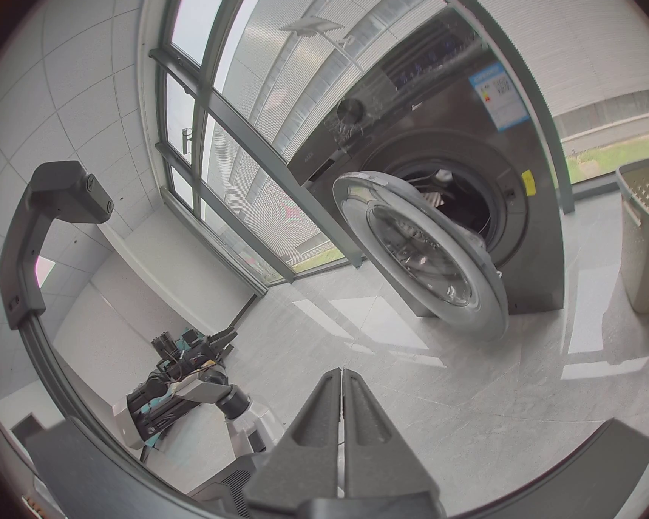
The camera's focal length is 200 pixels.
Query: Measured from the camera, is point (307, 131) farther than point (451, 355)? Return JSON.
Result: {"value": true}
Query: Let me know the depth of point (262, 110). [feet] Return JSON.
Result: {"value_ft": 3.8}
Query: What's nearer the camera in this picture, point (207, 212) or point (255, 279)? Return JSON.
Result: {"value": "point (207, 212)"}
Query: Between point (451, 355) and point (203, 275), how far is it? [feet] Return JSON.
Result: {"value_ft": 12.2}
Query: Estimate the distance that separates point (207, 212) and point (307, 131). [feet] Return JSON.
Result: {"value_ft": 8.8}
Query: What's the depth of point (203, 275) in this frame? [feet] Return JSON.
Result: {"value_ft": 10.5}
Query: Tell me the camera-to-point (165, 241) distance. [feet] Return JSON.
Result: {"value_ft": 9.6}
